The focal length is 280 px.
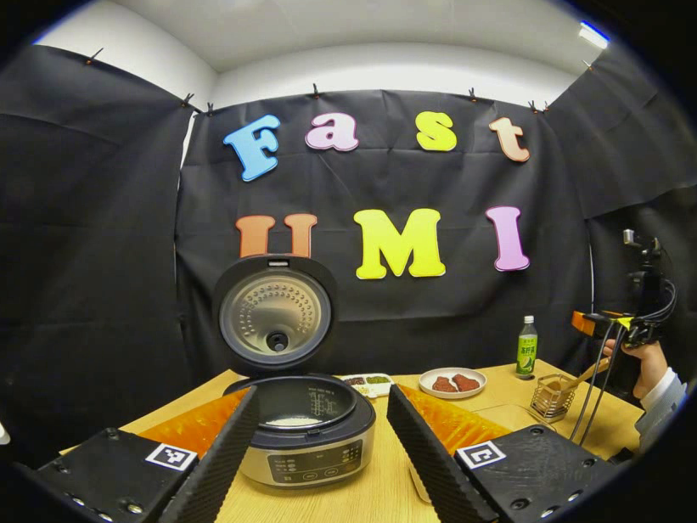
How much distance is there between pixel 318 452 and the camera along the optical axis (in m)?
0.225

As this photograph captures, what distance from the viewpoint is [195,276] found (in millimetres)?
931

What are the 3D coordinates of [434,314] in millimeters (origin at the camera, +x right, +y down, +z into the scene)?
(316, 217, 941)

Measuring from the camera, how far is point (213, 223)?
3.188 feet

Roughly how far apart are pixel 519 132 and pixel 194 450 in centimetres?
145.3

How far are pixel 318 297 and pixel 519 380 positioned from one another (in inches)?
23.77

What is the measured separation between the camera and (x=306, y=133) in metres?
1.023

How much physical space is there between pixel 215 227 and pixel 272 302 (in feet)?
2.267

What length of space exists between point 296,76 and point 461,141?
1.092m

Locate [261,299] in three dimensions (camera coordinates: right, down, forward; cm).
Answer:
(-14.8, 7.3, 44.2)

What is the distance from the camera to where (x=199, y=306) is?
94.1 cm

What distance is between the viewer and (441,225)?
0.984 m

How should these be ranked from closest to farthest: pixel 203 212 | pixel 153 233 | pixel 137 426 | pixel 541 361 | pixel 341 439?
1. pixel 341 439
2. pixel 137 426
3. pixel 541 361
4. pixel 153 233
5. pixel 203 212

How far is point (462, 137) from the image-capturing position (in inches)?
39.17

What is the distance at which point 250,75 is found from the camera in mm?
1384

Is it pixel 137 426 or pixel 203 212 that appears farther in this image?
pixel 203 212

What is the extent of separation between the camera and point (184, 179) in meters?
0.977

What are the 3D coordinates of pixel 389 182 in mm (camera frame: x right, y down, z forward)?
(162, -351, 1008)

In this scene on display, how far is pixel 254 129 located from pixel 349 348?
3.643 ft

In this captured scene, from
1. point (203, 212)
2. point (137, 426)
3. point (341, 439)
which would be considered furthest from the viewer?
point (203, 212)

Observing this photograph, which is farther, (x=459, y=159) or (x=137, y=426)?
(x=459, y=159)

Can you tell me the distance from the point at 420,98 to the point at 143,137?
122.4 centimetres

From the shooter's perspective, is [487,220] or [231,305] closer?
[231,305]
